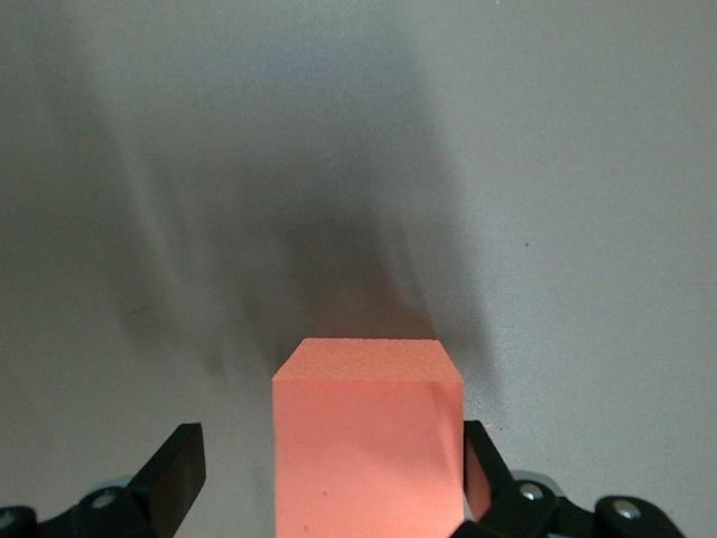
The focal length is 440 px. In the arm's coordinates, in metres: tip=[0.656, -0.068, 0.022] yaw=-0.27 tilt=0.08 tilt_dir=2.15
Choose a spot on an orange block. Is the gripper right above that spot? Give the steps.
Orange block: pixel (370, 409)
Going straight down, the gripper lands at: (332, 428)
Gap right in the picture: about 0.016 m
Gap up in the picture: about 0.019 m
Picture right, in the arm's axes = (cos(yaw), sin(yaw)) = (cos(-0.27), sin(-0.27)) = (0.964, -0.267)
Picture up, in the arm's axes = (-sin(yaw), cos(yaw)) = (0.267, 0.964)
Move = gap right * picture right + gap up * picture up = 0.016 * (0.964, -0.267) + 0.019 * (0.267, 0.964) = (0.020, 0.014) m
Goal = tip + move = (0.656, -0.068) + (0.020, 0.014) = (0.676, -0.054) m
Distance to move = sqrt(0.020^2 + 0.014^2) = 0.024 m
Lined up (within 0.02 m)? 0.024 >= 0.02, so no
